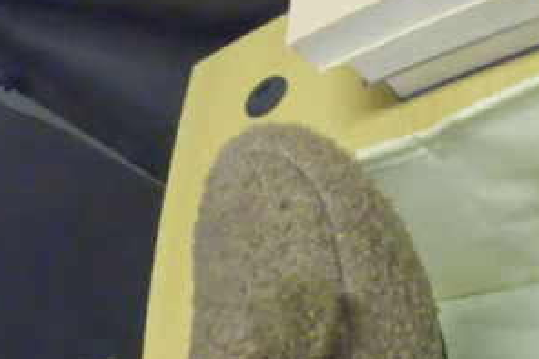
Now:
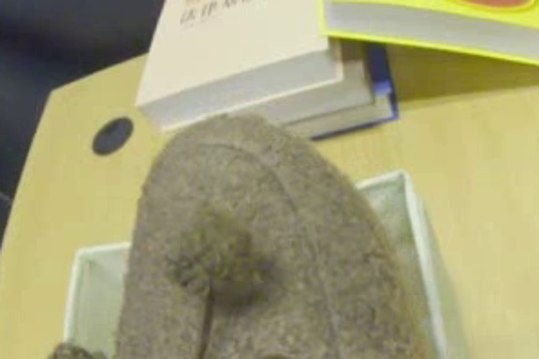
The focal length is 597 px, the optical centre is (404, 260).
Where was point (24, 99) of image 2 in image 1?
[166, 78]
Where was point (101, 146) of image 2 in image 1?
[255, 108]
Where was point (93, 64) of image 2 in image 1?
[236, 31]
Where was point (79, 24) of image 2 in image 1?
out of view
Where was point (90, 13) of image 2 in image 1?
out of view
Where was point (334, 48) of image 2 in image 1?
out of view
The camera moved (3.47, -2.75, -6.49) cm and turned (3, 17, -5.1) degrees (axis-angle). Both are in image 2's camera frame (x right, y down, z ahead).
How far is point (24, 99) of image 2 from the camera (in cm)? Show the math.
In image 1: (166, 78)
Lens distortion: too large to triangulate
Estimated depth ~ 74.8 cm
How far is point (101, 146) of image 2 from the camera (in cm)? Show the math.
In image 1: (255, 108)
Lens distortion: too large to triangulate
Estimated depth ~ 60.0 cm
